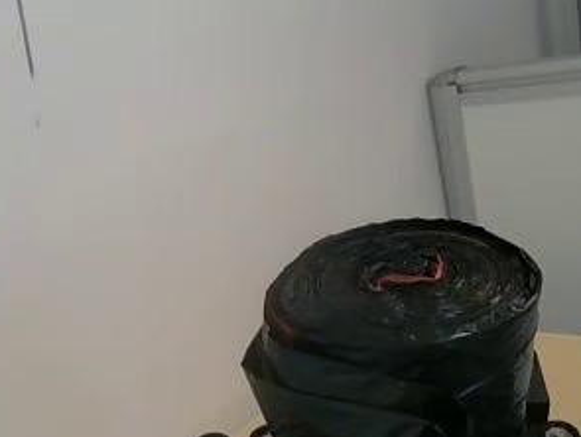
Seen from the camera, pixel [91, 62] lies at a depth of 0.461 m.
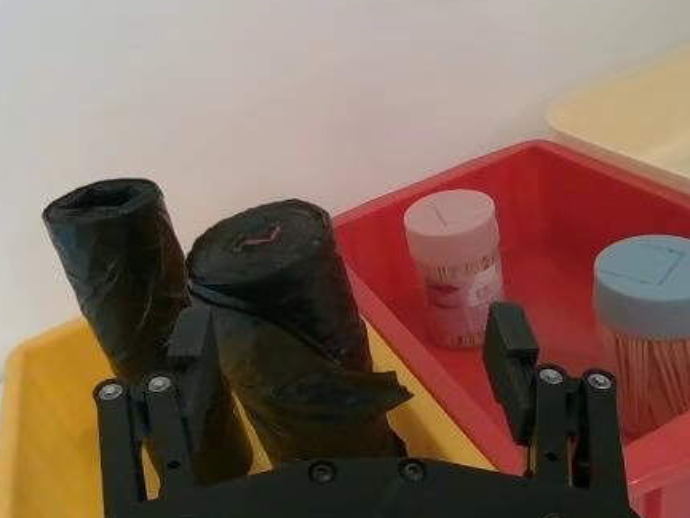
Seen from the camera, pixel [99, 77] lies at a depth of 0.383 m.
